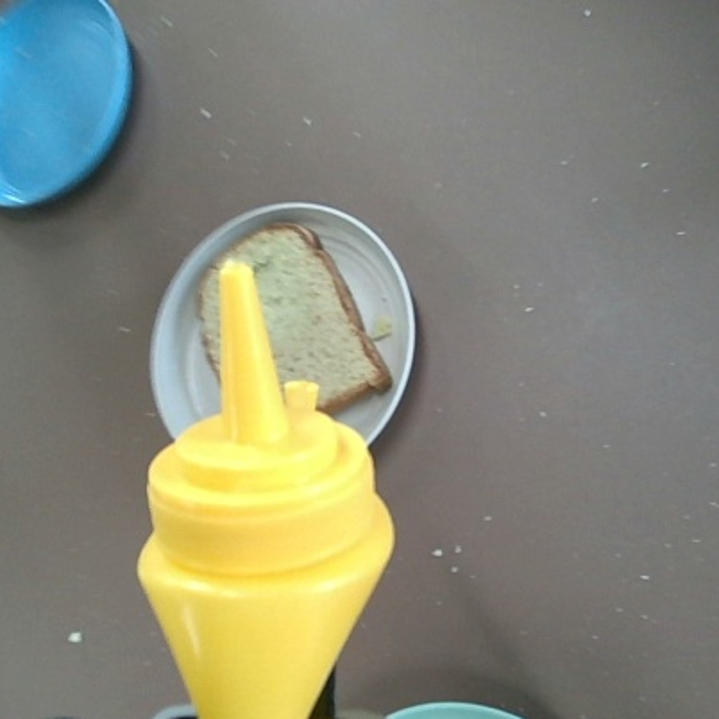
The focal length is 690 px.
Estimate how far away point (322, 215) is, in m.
0.47
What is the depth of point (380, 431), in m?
0.43
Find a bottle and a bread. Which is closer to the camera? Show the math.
Bottle: at (265, 555), depth ≈ 10.5 cm
Bread: at (321, 344), depth ≈ 45.9 cm
Depths: 10.5 < 45.9
Closer to the camera: bottle
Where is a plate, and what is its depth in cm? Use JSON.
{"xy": [185, 383], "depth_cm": 50.6}
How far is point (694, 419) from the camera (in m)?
0.39
